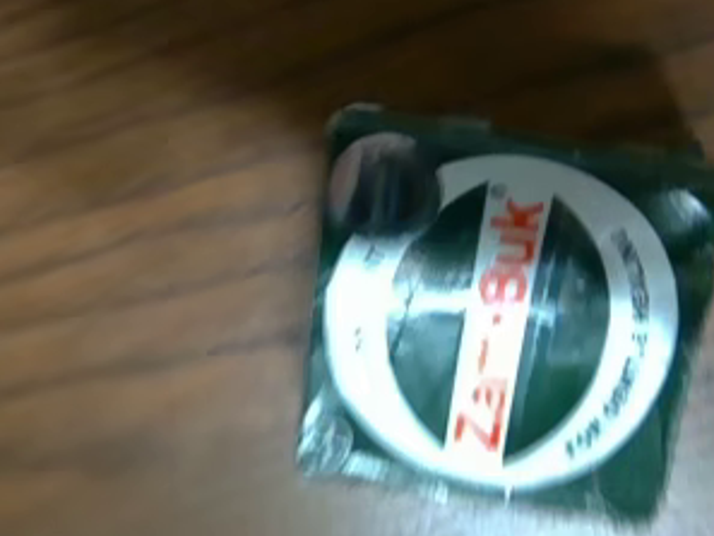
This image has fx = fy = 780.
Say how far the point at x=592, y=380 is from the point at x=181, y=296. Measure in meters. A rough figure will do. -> 0.08 m
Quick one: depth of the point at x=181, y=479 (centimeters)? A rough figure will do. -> 17 cm
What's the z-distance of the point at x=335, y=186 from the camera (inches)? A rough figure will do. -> 5 in
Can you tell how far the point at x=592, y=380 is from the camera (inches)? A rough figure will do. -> 5 in
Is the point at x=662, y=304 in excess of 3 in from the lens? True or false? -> true
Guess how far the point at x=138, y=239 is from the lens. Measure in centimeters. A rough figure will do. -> 16 cm
